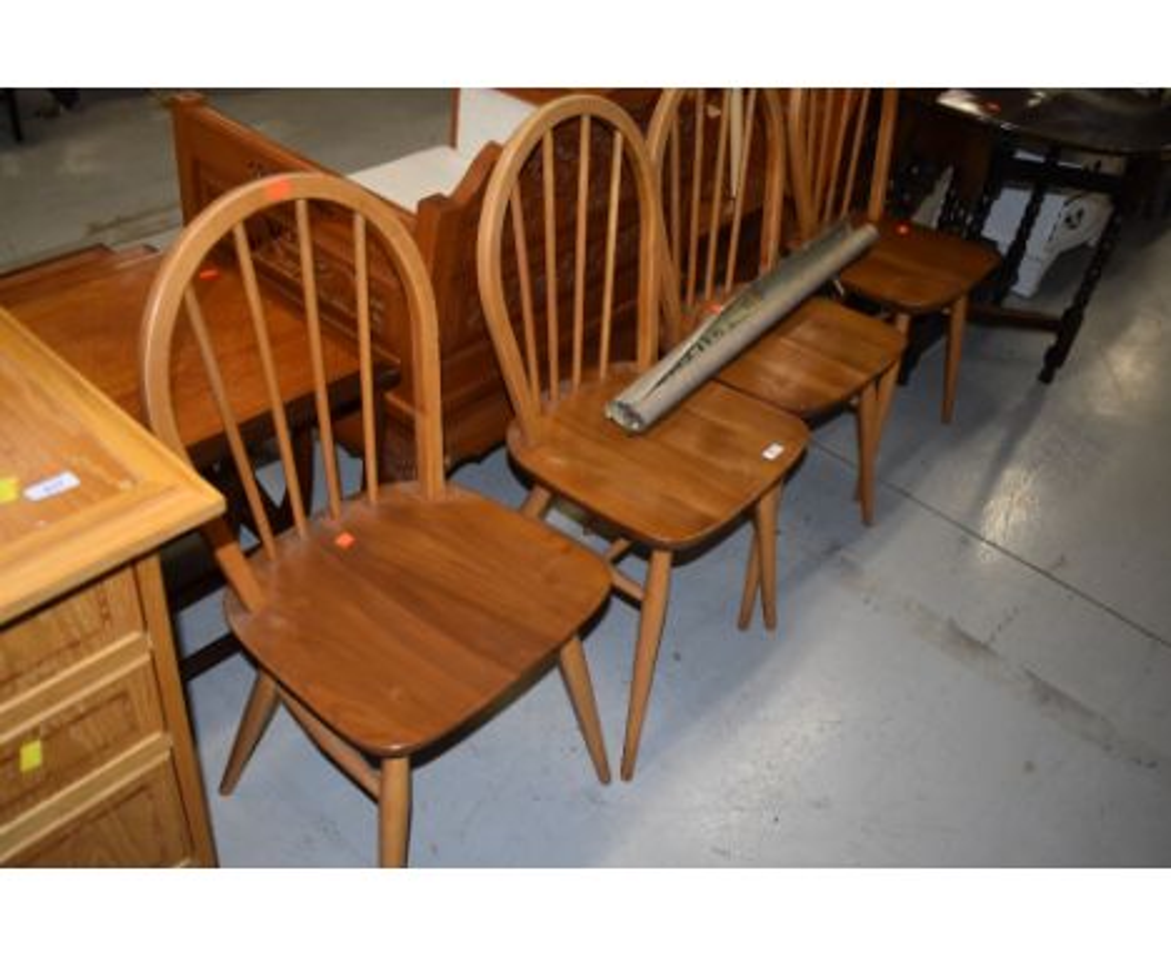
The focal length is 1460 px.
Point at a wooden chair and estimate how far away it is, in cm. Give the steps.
Position in the image: (371, 554)
Opposite edges: (231, 193), (406, 854)
Apparent size = sqrt((406 - 231)^2 + (854 - 193)^2) = 684 px
True size: about 81.6 cm
Depth = focal length * true size / apparent size = 1460 * 81.6 / 684 = 174.2 cm
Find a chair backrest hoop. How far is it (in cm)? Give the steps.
Position in the image: (496, 228)
Opposite edges: (531, 436), (591, 96)
Apparent size = sqrt((591 - 531)^2 + (436 - 96)^2) = 345 px
True size: about 44.8 cm
Depth = focal length * true size / apparent size = 1460 * 44.8 / 345 = 189.6 cm
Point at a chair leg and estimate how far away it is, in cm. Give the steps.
Position in the image: (646, 654)
Opposite edges: (626, 779), (664, 551)
Apparent size = sqrt((664 - 626)^2 + (779 - 551)^2) = 231 px
True size: about 31.3 cm
Depth = focal length * true size / apparent size = 1460 * 31.3 / 231 = 197.8 cm
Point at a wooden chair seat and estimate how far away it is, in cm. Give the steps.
Position in the image: (414, 606)
Opposite edges: (248, 646), (609, 576)
Apparent size = sqrt((609 - 248)^2 + (646 - 576)^2) = 368 px
True size: about 44.1 cm
Depth = focal length * true size / apparent size = 1460 * 44.1 / 368 = 175.0 cm
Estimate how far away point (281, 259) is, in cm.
217.1
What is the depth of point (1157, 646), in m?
2.43
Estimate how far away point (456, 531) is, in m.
1.87
